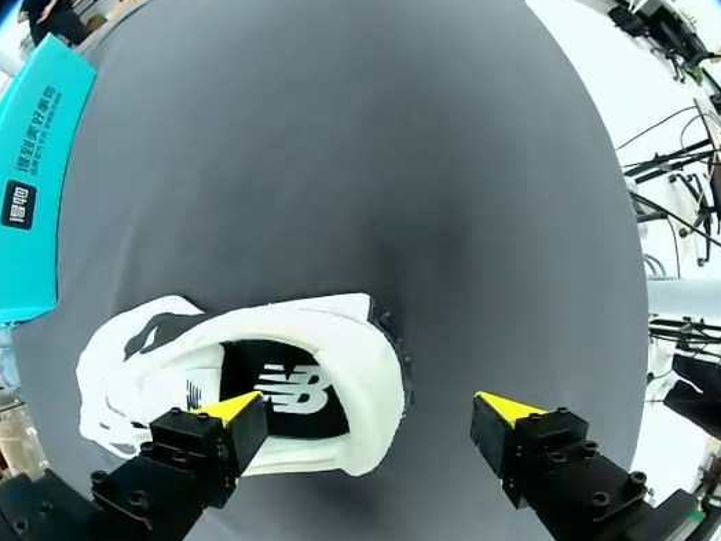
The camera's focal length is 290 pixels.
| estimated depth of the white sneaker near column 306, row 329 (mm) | 110 |
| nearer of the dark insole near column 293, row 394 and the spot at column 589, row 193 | dark insole near column 293, row 394 |
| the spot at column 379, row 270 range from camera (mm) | 204 |
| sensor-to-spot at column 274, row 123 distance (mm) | 215 |
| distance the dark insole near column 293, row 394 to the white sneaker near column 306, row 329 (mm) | 70 |
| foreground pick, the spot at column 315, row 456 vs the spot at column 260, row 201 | spot at column 315, row 456 |
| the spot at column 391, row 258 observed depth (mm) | 204 |
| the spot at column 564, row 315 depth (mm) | 197 |
